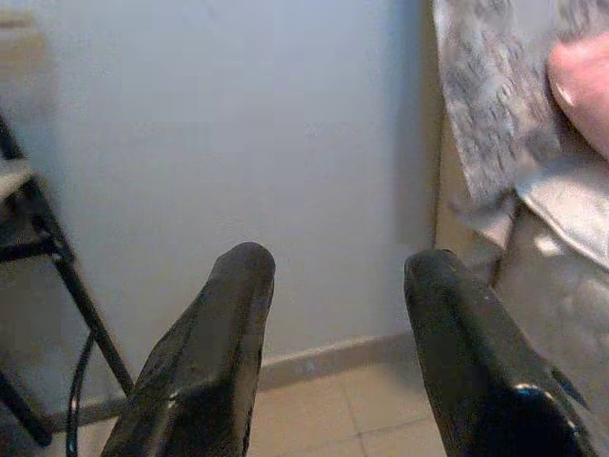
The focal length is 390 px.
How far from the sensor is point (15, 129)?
589mm

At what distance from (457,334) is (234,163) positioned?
65.5cm

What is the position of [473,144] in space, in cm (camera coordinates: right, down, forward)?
(23.8, -12.4, 55.6)

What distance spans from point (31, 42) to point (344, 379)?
884 millimetres

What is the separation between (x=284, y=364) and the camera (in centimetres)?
91.6

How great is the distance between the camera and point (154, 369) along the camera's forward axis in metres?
0.062

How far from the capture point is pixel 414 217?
81.8cm

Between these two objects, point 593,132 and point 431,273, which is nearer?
point 431,273

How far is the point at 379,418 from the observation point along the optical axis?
851 mm

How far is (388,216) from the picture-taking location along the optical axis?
80.7 cm

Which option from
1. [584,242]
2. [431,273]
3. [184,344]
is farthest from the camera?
[584,242]

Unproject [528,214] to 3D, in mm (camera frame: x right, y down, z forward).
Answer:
(330, -24, 579)

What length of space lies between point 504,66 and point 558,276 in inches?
11.95

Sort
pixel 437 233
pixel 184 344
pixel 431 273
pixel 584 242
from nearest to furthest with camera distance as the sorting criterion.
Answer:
pixel 184 344 → pixel 431 273 → pixel 584 242 → pixel 437 233

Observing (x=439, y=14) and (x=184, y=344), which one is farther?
(x=439, y=14)

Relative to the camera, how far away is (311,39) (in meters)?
0.616

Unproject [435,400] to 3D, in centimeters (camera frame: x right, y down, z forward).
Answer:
(2.6, 3.5, 8.1)

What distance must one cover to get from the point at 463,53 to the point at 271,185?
37.6 centimetres

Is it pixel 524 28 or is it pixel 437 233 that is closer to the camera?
pixel 524 28

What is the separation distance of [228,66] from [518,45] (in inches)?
16.81

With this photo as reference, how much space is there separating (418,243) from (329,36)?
455mm

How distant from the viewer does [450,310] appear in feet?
0.238

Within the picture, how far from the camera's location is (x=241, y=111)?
64.9cm
